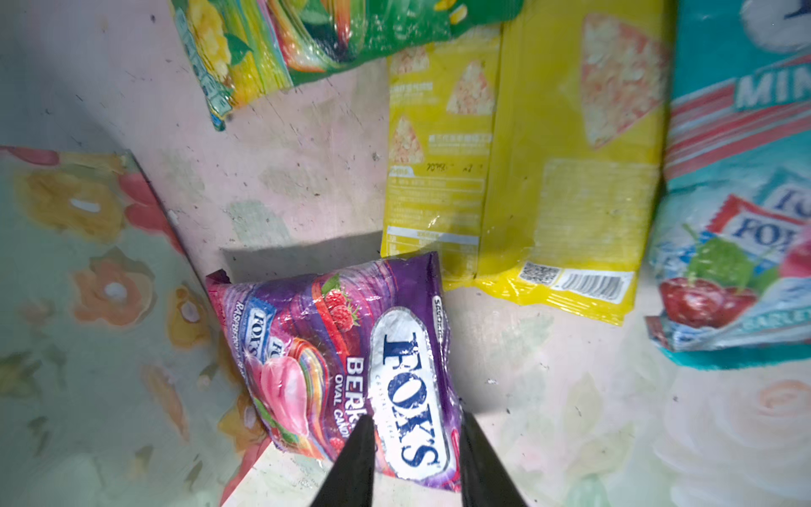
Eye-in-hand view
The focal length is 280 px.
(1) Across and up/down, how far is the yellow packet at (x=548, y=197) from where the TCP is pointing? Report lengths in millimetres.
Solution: Adjust 56 mm to the right and 58 mm up.
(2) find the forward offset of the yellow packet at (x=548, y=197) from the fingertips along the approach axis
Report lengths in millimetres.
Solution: Close to 55 mm.
